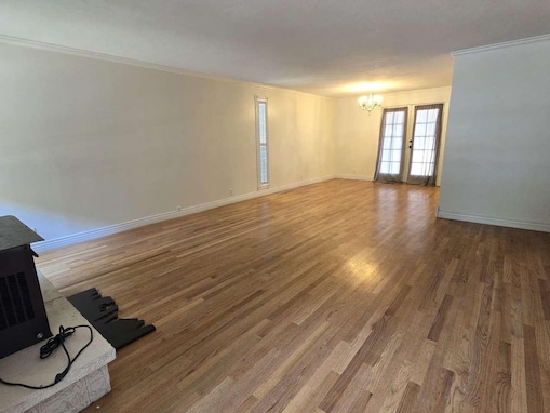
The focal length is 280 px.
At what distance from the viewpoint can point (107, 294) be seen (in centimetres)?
242

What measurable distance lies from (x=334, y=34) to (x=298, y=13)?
0.72 metres

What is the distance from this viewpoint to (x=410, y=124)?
25.2 ft

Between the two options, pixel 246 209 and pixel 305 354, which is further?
pixel 246 209

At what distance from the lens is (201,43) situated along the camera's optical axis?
10.9ft

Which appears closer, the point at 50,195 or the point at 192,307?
the point at 192,307

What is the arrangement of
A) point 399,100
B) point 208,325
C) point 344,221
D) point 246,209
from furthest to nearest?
point 399,100
point 246,209
point 344,221
point 208,325

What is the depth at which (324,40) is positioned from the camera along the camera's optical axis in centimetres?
337

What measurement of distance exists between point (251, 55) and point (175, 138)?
1787 millimetres

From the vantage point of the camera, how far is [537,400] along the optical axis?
1.44 meters

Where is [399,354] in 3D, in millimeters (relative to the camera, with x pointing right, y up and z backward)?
(752, -901, -1737)

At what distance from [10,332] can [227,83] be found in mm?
5011

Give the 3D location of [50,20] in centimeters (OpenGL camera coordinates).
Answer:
(-213, 176, -260)

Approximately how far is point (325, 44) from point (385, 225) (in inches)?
102

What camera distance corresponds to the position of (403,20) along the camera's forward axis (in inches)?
113

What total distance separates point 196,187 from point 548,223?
5.23 m

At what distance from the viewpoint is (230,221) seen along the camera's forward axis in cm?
461

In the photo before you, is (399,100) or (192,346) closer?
(192,346)

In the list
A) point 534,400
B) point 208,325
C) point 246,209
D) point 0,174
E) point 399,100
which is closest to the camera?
point 534,400

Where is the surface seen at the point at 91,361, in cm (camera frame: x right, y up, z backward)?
(-90, -76, -133)

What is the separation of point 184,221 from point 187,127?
1.60 meters

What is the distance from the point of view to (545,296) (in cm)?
236

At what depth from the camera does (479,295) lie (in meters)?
2.37
